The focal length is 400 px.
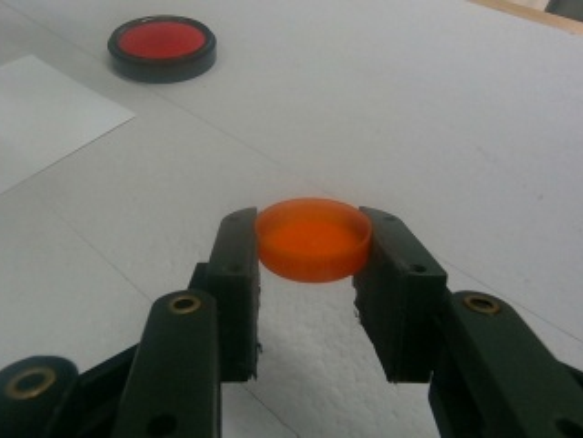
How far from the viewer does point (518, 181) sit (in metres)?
0.206

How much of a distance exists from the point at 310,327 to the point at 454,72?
221mm

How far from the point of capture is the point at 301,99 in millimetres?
240

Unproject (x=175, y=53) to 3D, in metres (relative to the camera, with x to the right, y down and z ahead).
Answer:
(-0.071, -0.102, 0.240)

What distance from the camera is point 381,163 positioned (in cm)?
20.7

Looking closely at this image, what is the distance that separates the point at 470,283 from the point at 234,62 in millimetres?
199

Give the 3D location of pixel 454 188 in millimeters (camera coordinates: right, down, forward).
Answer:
(80, -15, 199)

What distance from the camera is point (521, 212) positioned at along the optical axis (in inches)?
7.56

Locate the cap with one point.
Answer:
(316, 239)

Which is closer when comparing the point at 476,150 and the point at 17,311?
the point at 17,311

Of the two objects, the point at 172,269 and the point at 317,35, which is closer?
the point at 172,269

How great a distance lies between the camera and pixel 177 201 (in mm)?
178

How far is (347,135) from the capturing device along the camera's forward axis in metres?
0.220

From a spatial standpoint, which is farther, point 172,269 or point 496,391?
point 172,269

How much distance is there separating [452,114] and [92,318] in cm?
22.2

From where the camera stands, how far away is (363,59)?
0.279 m

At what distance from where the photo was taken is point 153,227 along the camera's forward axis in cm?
16.7

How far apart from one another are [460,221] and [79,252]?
0.165 m
